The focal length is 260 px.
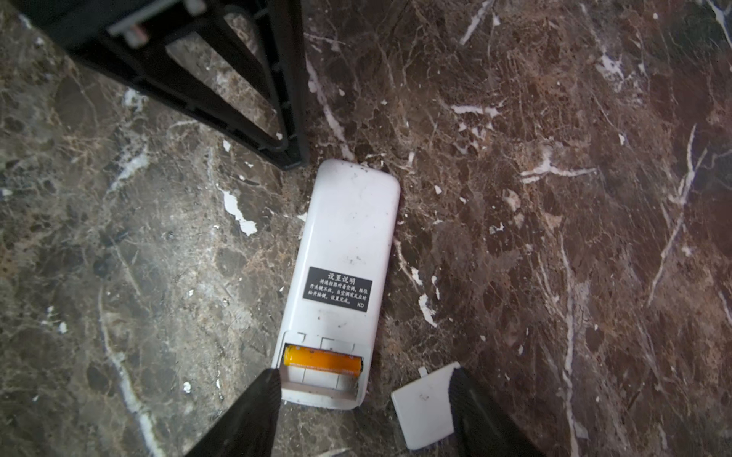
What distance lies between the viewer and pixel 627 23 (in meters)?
0.238

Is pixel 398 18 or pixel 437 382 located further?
pixel 398 18

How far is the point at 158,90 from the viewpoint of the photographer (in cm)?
8.9

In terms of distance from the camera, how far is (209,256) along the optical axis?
0.156 m

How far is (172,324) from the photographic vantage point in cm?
14.8

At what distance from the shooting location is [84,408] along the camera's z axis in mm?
136

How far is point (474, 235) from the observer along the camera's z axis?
0.605 ft

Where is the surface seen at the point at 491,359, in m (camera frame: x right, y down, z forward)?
(0.087, 0.077, 0.174)

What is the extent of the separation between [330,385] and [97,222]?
0.162 metres

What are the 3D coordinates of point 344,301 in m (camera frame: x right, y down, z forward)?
(-0.010, 0.034, 0.147)

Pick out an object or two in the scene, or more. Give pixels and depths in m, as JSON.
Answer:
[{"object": "loose white cover", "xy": [423, 408], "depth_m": 0.158}, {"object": "remote control", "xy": [346, 245], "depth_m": 0.151}]

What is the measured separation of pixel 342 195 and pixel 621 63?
0.282 meters

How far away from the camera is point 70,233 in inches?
5.75

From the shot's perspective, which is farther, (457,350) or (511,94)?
(511,94)

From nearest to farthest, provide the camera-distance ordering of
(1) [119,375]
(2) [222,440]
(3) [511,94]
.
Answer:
(2) [222,440], (1) [119,375], (3) [511,94]

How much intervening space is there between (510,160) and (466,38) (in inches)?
3.95

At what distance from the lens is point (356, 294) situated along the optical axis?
14.8cm

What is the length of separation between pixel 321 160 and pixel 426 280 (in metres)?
0.105
